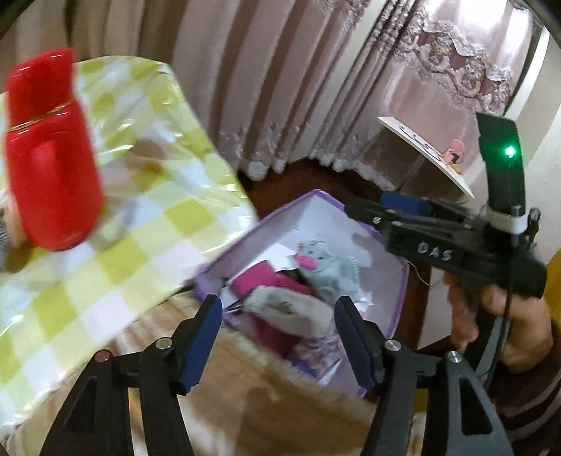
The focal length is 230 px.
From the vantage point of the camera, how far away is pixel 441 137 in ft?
4.03

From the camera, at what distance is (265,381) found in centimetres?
13.6

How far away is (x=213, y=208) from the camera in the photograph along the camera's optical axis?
0.32m

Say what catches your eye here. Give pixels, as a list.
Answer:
- glossy red plastic thermos jug (47, 157)

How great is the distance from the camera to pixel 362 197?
69.05 inches

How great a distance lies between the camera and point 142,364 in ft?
0.19

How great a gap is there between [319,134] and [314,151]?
16.2 centimetres

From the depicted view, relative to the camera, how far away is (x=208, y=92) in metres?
0.66

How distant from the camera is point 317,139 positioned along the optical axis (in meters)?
1.64

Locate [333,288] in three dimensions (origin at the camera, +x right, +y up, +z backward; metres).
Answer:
(0.085, -0.098, -0.353)

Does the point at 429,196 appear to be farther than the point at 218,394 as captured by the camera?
Yes

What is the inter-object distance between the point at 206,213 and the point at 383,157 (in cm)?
171.4

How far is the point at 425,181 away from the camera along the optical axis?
4.811 ft

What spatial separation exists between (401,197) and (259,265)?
25.5 cm

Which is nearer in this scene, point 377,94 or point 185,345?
point 185,345

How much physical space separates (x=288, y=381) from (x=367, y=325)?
9.9cm

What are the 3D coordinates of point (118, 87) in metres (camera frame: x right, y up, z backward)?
(-0.307, 0.275, -0.294)

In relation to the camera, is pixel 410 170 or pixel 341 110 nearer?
pixel 410 170
